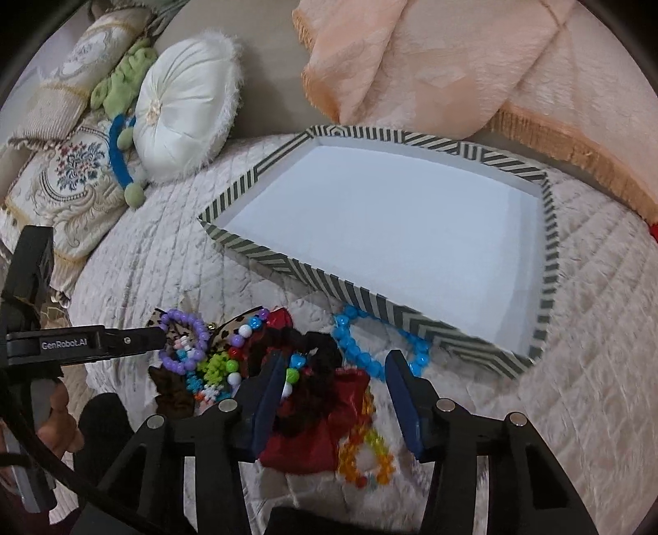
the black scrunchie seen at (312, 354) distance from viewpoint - 143 mm
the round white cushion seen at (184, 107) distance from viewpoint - 330 mm
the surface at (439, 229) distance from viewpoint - 210 mm
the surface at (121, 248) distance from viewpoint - 374 mm
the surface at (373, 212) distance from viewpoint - 240 mm
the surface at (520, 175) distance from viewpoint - 204 mm
